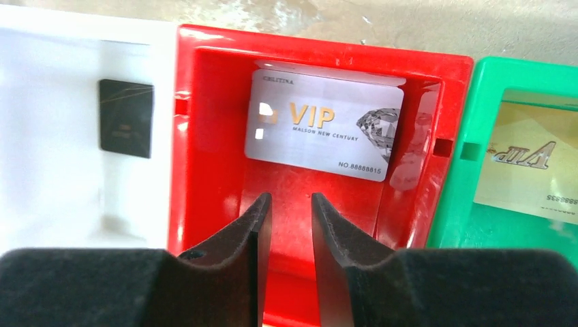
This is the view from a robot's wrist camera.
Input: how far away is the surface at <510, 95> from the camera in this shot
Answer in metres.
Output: 0.117 metres
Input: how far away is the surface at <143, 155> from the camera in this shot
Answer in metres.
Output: 0.231 metres
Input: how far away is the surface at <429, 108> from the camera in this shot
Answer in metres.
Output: 0.127 metres
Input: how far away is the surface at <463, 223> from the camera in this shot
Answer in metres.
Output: 0.122 metres
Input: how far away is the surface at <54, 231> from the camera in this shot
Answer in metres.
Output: 0.202 metres
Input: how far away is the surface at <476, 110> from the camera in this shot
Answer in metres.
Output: 0.113 metres
